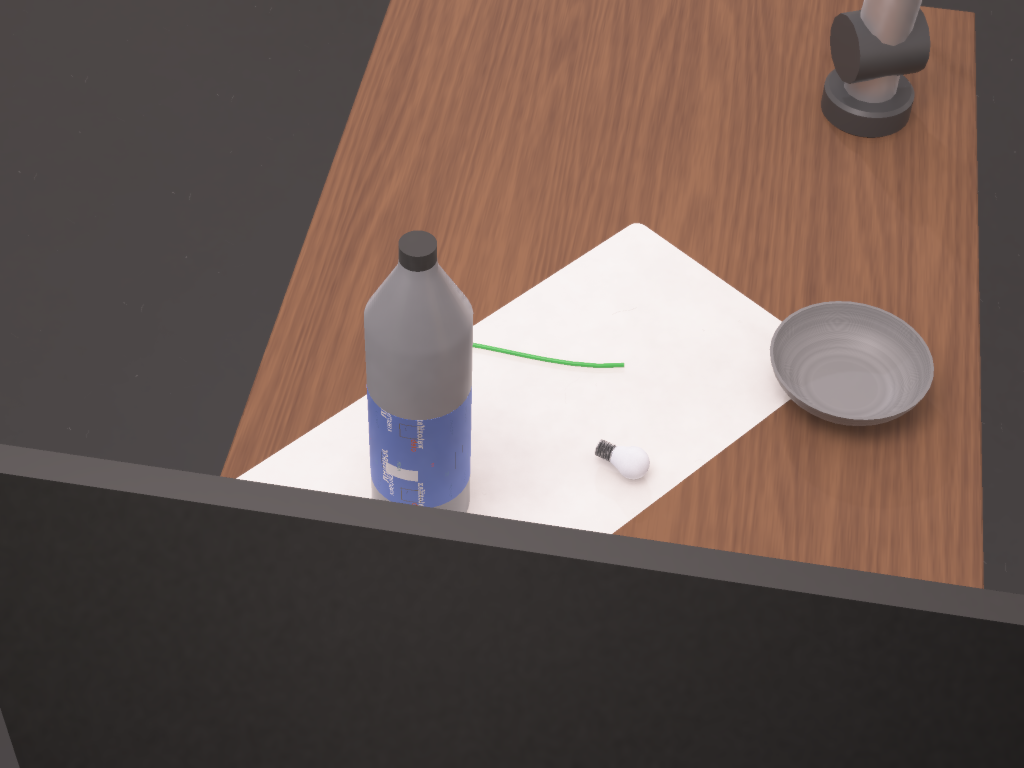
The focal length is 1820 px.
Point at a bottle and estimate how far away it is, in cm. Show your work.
Position in the image: (419, 382)
Endpoints: (366, 370), (471, 370)
Apparent size = 471 - 366 = 105 px
Actual size ≈ 8.5 cm
Depth = focal length * actual size / apparent size = 1820 * 8.5 / 105 = 147.3 cm
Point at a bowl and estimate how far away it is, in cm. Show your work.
Position in the image: (851, 363)
Endpoints: (771, 363), (932, 363)
Apparent size = 932 - 771 = 161 px
Actual size ≈ 15.1 cm
Depth = focal length * actual size / apparent size = 1820 * 15.1 / 161 = 170.7 cm
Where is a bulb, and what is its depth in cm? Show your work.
Position in the image: (624, 458)
Endpoints: (602, 439), (646, 472)
Apparent size = sqrt((646 - 602)^2 + (472 - 439)^2) = 55 px
Actual size ≈ 5.2 cm
Depth = focal length * actual size / apparent size = 1820 * 5.2 / 55 = 172.1 cm
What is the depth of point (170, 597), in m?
1.060
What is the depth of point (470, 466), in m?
1.594
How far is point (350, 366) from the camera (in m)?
1.740
